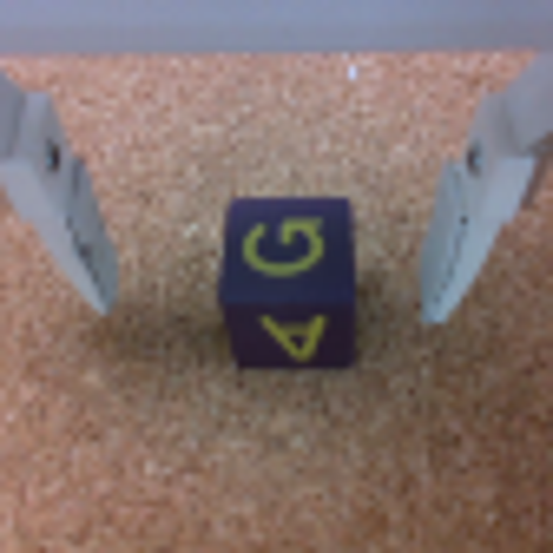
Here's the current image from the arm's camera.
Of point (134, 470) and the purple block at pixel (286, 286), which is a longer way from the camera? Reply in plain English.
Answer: Of point (134, 470) and the purple block at pixel (286, 286), the one farther from the camera is point (134, 470).
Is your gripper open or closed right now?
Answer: Open
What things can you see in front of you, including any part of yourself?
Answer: A dark purple lettered cube, gripper fingers, a speckled brown surface
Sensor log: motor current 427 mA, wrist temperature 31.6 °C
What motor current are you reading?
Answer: My motor current reads 427 mA.
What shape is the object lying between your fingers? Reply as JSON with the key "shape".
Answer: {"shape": "cube"}
